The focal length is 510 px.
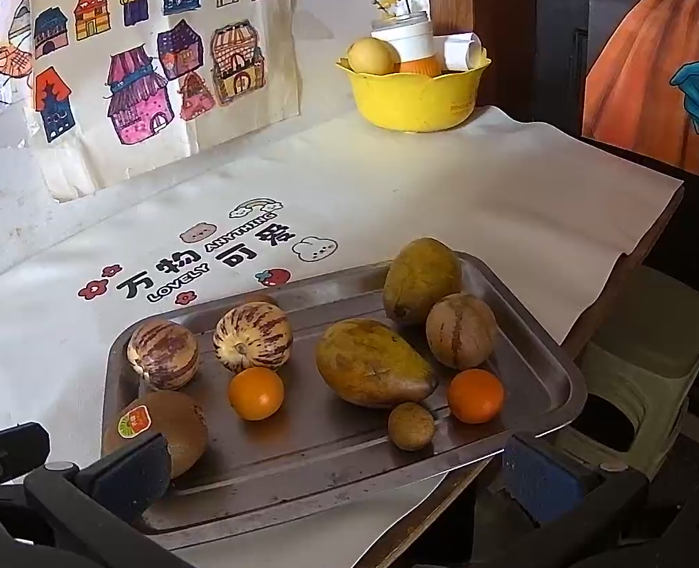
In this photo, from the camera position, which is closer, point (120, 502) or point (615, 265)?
point (120, 502)

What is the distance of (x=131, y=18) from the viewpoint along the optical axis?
0.485 m

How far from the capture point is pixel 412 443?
0.282m

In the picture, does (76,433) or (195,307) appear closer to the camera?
(76,433)

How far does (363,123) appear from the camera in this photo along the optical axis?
0.731 m

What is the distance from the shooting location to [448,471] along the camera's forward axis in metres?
0.264

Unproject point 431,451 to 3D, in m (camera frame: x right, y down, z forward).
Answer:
(0.048, 0.097, 0.287)

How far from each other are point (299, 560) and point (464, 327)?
0.174 metres

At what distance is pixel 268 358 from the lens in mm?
328

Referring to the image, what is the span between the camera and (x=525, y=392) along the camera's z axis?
315mm

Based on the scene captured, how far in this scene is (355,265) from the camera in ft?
1.499

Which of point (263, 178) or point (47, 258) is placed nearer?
point (47, 258)

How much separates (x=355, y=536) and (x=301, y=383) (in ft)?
0.395

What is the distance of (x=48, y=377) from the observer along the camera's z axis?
0.365m

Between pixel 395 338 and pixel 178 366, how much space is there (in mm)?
144

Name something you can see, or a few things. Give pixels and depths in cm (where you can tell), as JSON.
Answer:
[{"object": "yellow bowl", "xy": [417, 96], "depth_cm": 62.5}, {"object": "sticker", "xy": [134, 422]}, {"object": "small brown fruit", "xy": [410, 425], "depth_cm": 28.4}, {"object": "pale green stool", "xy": [648, 348], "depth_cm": 68.6}, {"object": "metal tray", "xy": [551, 362], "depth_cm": 31.7}]

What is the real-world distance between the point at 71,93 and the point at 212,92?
180mm

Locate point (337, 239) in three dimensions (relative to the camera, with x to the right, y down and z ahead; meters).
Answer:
(-0.011, -0.042, 0.491)
